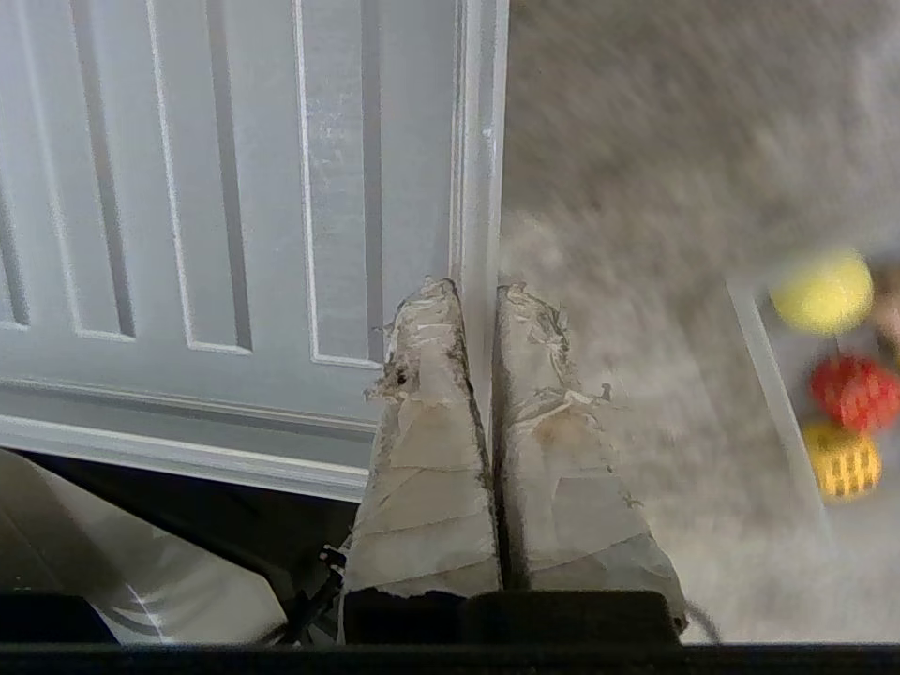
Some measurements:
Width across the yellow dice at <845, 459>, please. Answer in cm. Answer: 5.1 centimetres
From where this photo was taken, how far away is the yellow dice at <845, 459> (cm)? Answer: 47.5 centimetres
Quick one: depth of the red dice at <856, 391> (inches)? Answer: 17.9 inches
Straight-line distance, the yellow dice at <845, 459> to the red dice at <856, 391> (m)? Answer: 0.060 metres
